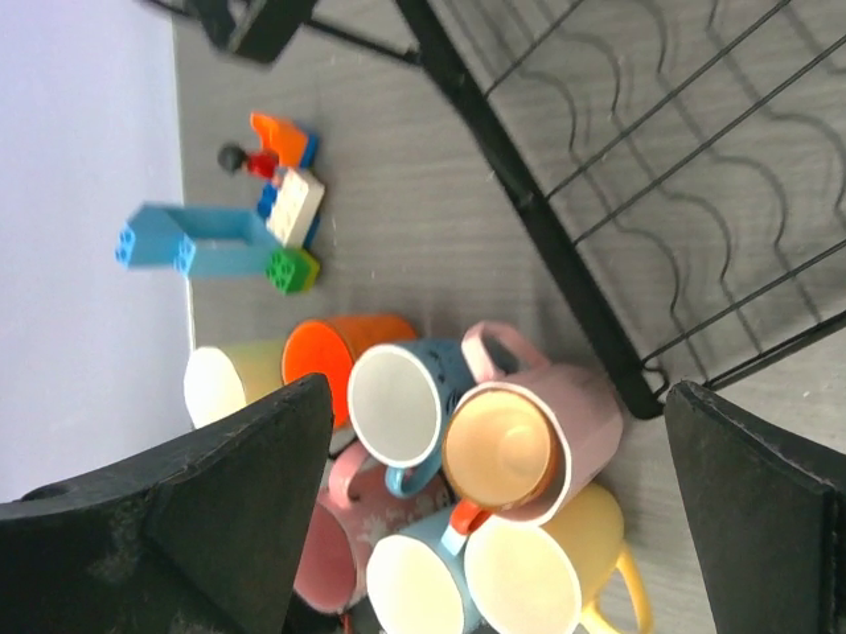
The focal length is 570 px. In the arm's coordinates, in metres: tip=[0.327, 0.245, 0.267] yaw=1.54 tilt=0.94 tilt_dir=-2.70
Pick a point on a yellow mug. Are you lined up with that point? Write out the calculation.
Yellow mug: at (541, 568)
Going straight down, the gripper lands at: (705, 331)
Offset right in the picture ≈ -0.075 m
Offset up in the picture ≈ -0.139 m
Picture right, in the arm's axes = (cos(yaw), sin(yaw)) = (cos(1.54), sin(1.54)) = (0.031, 1.000)
Picture up, in the arm's axes = (-sin(yaw), cos(yaw)) = (-1.000, 0.031)
Move = offset right × picture right + offset up × picture up = -0.075 × (0.031, 1.000) + (-0.139) × (-1.000, 0.031) = (0.137, -0.079) m
New position = tip + move = (0.327, 0.245) + (0.137, -0.079) = (0.464, 0.166) m
Distance to move = √(0.137² + (-0.079)²) = 0.158 m
Lined up (within 0.02 m)? 0.158 ≥ 0.02, so no
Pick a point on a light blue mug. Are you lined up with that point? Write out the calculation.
Light blue mug: at (411, 382)
Going straight down, the gripper lands at: (705, 331)
Offset right in the picture ≈ -0.179 m
Offset up in the picture ≈ -0.039 m
Picture right, in the arm's axes = (cos(yaw), sin(yaw)) = (cos(1.54), sin(1.54)) = (0.031, 1.000)
Picture up, in the arm's axes = (-sin(yaw), cos(yaw)) = (-1.000, 0.031)
Move = offset right × picture right + offset up × picture up = -0.179 × (0.031, 1.000) + (-0.039) × (-1.000, 0.031) = (0.033, -0.180) m
New position = tip + move = (0.327, 0.245) + (0.033, -0.180) = (0.360, 0.065) m
Distance to move = √(0.033² + (-0.180)²) = 0.183 m
Lined up (within 0.02 m)? 0.183 ≥ 0.02, so no
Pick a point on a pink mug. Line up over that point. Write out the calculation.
Pink mug: at (361, 514)
Going straight down, the gripper lands at: (705, 331)
Offset right in the picture ≈ -0.222 m
Offset up in the picture ≈ -0.138 m
Picture right, in the arm's axes = (cos(yaw), sin(yaw)) = (cos(1.54), sin(1.54)) = (0.031, 1.000)
Picture up, in the arm's axes = (-sin(yaw), cos(yaw)) = (-1.000, 0.031)
Move = offset right × picture right + offset up × picture up = -0.222 × (0.031, 1.000) + (-0.138) × (-1.000, 0.031) = (0.131, -0.226) m
New position = tip + move = (0.327, 0.245) + (0.131, -0.226) = (0.458, 0.019) m
Distance to move = √(0.131² + (-0.226)²) = 0.261 m
Lined up before moving (within 0.02 m)? 0.261 ≥ 0.02, so no
